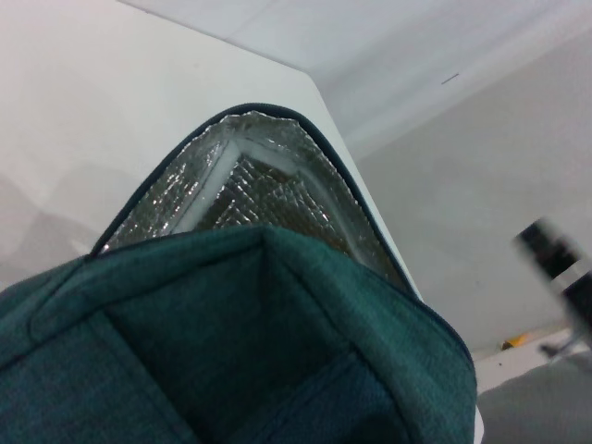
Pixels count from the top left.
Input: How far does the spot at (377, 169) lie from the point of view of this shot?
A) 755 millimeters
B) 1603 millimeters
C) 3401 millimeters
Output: B)
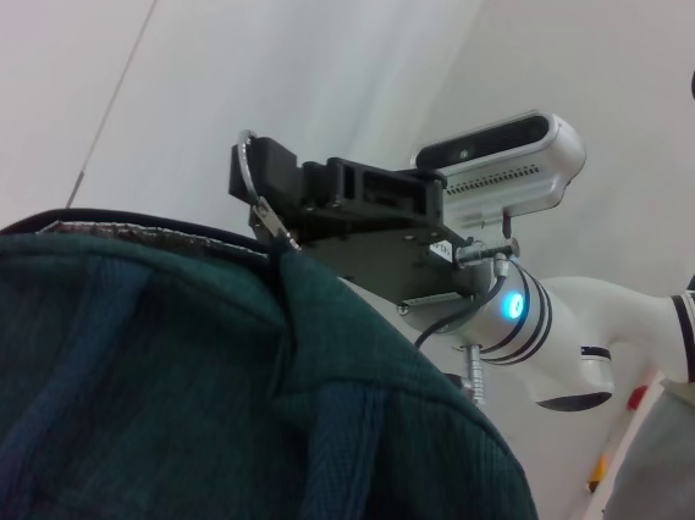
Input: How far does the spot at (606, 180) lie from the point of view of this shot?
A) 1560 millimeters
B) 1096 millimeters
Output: A)
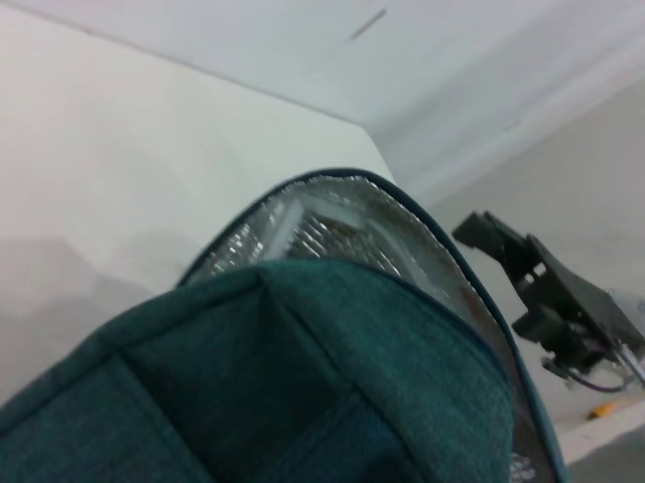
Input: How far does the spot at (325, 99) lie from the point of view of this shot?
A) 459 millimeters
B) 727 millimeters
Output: B)
